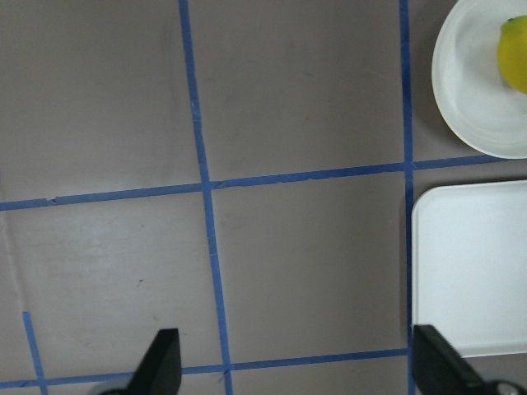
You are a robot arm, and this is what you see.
[request] Under 70 cm from my fingertips to the white tray at (469, 228)?
[A] No
[B] Yes
[reply] [B]
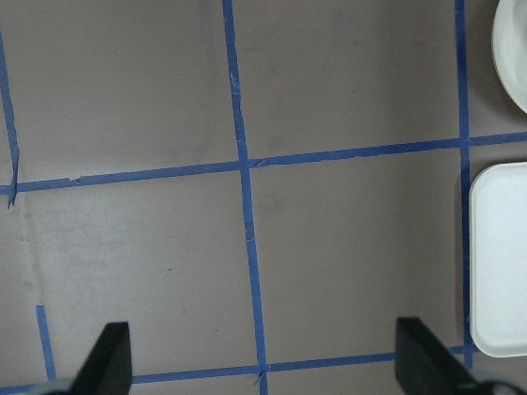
[request] Under 78 cm from my fingertips to the white tray at (499, 191)?
[A] No
[B] Yes
[reply] [B]
